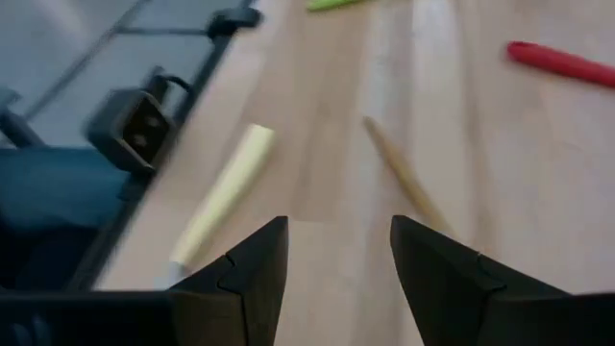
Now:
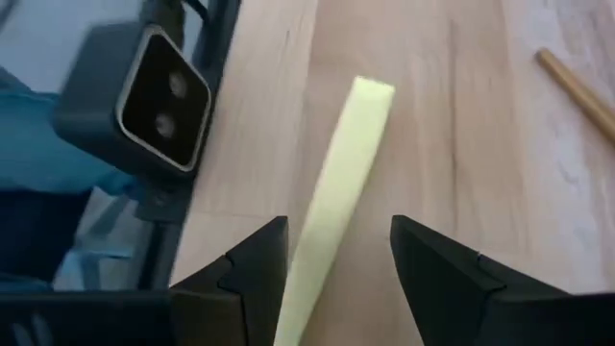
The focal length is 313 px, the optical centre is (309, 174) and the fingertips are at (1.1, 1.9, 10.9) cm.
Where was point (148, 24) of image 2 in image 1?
[142, 90]
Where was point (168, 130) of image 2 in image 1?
[142, 143]
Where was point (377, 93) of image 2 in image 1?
[261, 133]
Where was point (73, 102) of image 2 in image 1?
[98, 121]
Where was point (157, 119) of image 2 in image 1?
[136, 135]
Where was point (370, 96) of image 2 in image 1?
[258, 135]
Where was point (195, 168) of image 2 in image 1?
[154, 169]
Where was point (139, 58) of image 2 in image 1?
[136, 104]
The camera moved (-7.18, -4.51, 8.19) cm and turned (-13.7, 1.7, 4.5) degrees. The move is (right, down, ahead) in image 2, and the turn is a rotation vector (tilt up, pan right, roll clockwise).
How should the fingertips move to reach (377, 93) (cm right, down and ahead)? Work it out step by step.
In image 1: (261, 133)
Lens distortion: small
Corrected for the turn = (261, 133) rotated by (13.7, -1.7, -4.5) degrees = (242, 57)
Shift in x = 242 - 377 = -135 px
Pixels from centre = 242 - 309 = -67 px
Depth = (focal length * move right - pixels from centre * move ahead) / shift = (313 * (-7.18) - (-67) * 8.19) / (-135) = (-2247.34 - (-548.73)) / (-135) = -1698.61 / (-135) = 12.6 cm
Right of the camera = (x - centre x) * depth / focal length = (377 - 309) * 12.6 / 313 = 2.7 cm
Down from the camera = (y - centre y) * depth / focal length = (93 - 174) * 12.6 / 313 = -3.3 cm
From the fingertips = (right, down, depth) - fingertips = (2.7, -3.3, 12.6) - (1.1, 1.9, 10.9) = (1.6, -5.2, 1.7) cm
Between the fingers? no
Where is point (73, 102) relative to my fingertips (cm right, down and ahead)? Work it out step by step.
In image 1: (98, 121)
Lens distortion: small
Corrected for the turn = (98, 121) rotated by (13.7, -1.7, -4.5) degrees = (62, 56)
Shift in y = 56 - 102 = -46 px
Pixels from centre = 56 - 174 = -118 px
Depth = (focal length * move down - pixels from centre * move ahead) / shift = (313 * (-4.51) - (-118) * 8.19) / (-46) = (-1411.63 - (-966.42)) / (-46) = -445.21 / (-46) = 9.7 cm
Right of the camera = (x - centre x) * depth / focal length = (73 - 309) * 9.7 / 313 = -7.3 cm
Down from the camera = (y - centre y) * depth / focal length = (102 - 174) * 9.7 / 313 = -2.2 cm
From the fingertips = (right, down, depth) - fingertips = (-7.3, -2.2, 9.7) - (1.1, 1.9, 10.9) = (-8.4, -4.1, -1.2) cm
Between the fingers? no
